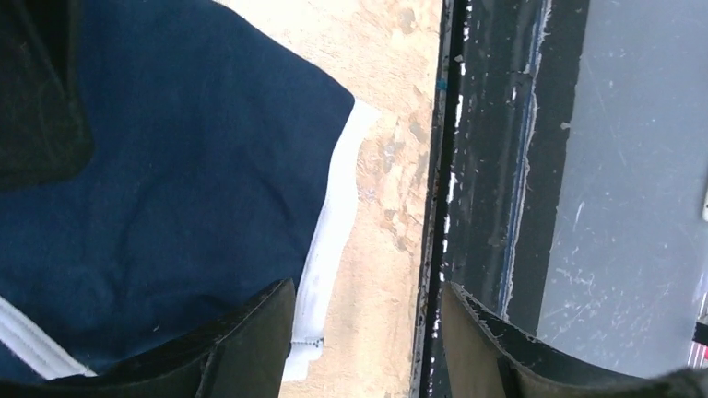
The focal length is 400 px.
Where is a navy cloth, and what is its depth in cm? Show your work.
Location: (141, 246)
Edge pixels: (85, 363), (247, 23)
Size in the image = √((247 − 85)² + (363 − 23)²) = 377 px
Actual size ≈ 14.1 cm
Depth = focal length × actual size / size in the image = 400 × 14.1 / 377 = 15.0 cm
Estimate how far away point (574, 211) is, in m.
0.320
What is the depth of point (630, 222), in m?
0.380
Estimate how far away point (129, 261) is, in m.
0.149
